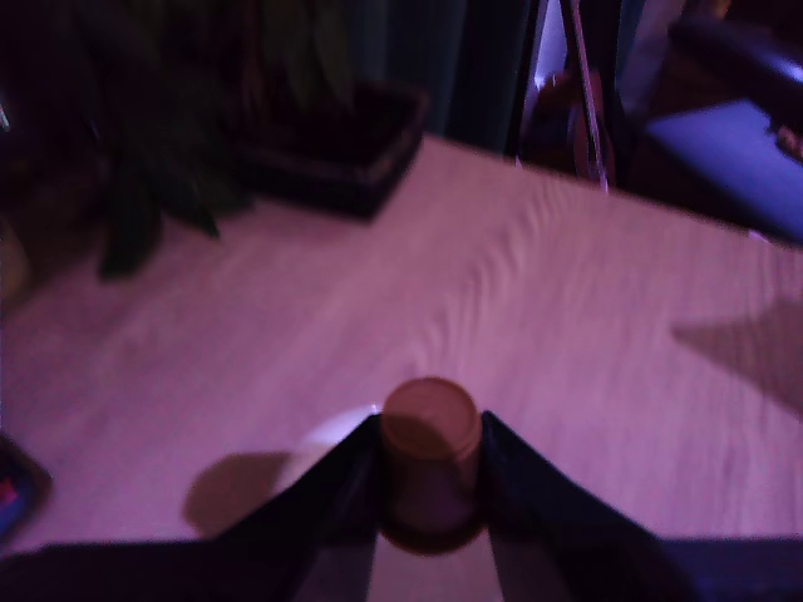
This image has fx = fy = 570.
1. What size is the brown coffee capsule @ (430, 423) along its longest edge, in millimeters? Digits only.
36
